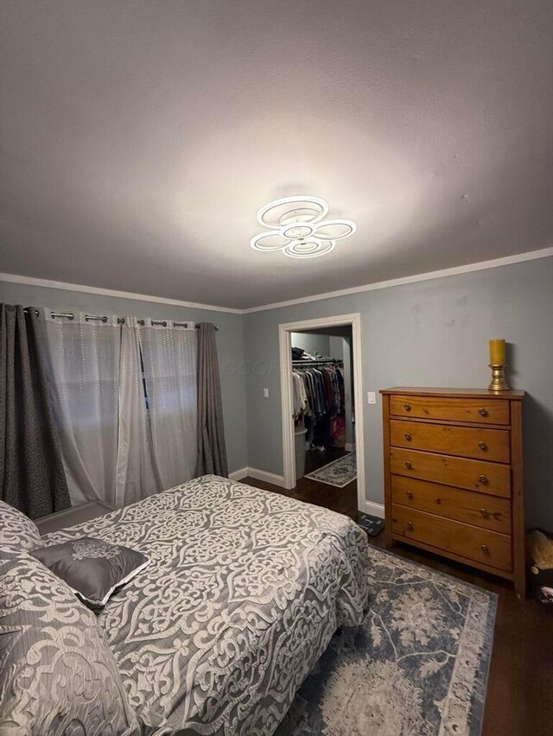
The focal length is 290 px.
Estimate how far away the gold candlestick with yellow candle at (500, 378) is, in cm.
209.8
